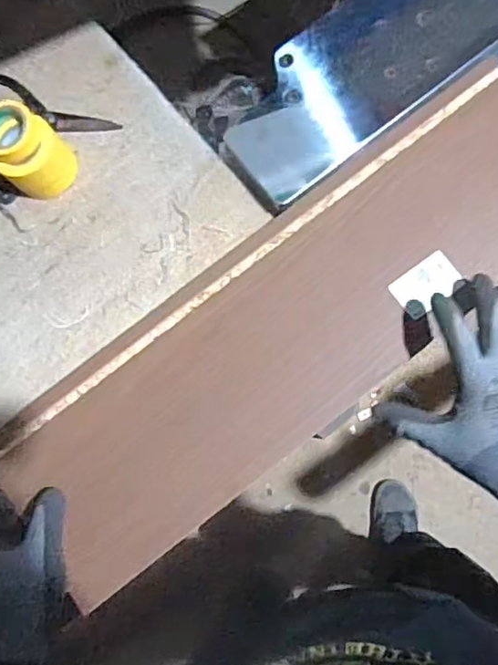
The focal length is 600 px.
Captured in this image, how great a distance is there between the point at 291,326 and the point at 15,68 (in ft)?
1.385

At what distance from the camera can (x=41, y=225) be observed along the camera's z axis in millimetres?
647

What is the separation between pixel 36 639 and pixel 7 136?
45.1 cm

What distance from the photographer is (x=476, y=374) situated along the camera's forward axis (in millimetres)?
463

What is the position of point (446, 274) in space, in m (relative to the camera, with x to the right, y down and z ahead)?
(0.184, -0.053, 0.540)

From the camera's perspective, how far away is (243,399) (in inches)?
21.94

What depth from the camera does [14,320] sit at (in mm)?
635

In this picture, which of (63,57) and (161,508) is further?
(63,57)

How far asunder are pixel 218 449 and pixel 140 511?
9.0cm

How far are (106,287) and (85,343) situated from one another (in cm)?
6.0

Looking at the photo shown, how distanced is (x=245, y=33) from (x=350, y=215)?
4.200ft

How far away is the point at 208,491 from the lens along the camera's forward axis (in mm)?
549

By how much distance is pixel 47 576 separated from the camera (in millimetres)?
460

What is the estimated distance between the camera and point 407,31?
0.598m

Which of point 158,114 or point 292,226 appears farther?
point 158,114

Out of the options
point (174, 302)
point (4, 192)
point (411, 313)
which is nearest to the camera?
point (411, 313)

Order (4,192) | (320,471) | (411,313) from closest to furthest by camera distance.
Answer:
1. (411,313)
2. (4,192)
3. (320,471)

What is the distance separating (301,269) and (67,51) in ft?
1.197

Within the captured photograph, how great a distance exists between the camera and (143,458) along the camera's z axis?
557 mm

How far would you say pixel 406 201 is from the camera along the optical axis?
1.858 feet

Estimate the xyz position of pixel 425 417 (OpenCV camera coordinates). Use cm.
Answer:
(14.8, 7.2, 48.3)

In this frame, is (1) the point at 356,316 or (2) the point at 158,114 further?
(2) the point at 158,114

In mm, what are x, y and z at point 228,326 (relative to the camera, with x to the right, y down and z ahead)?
(-18, -4, 567)
